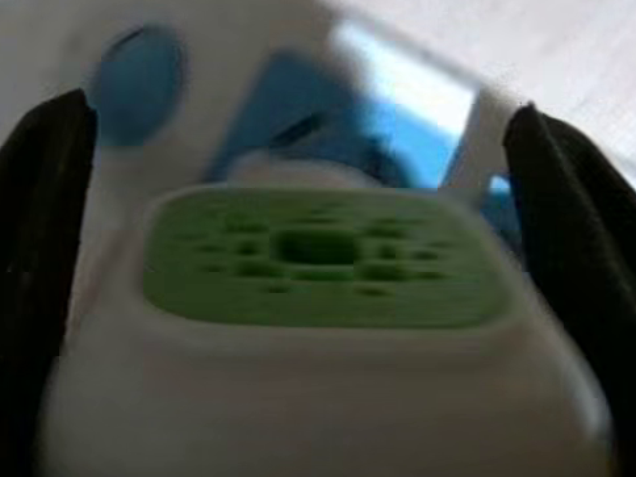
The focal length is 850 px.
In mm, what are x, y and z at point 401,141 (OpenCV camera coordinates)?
(16, -19, 166)

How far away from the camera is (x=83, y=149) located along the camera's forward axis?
0.356ft

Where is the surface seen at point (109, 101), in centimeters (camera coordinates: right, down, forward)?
(-4.0, -2.6, 15.9)

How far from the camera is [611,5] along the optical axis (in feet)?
0.545

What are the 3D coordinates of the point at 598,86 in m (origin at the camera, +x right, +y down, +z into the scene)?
(0.054, -0.030, 0.171)

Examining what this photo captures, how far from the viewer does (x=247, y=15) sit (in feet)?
0.515

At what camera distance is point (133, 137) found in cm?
16.2

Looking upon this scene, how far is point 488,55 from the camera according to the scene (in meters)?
0.167

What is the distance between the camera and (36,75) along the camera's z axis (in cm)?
15.7

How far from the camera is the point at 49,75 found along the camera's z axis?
0.515 ft

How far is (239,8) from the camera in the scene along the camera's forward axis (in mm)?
156

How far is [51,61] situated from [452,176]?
8.0 cm

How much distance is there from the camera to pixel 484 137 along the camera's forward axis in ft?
0.558
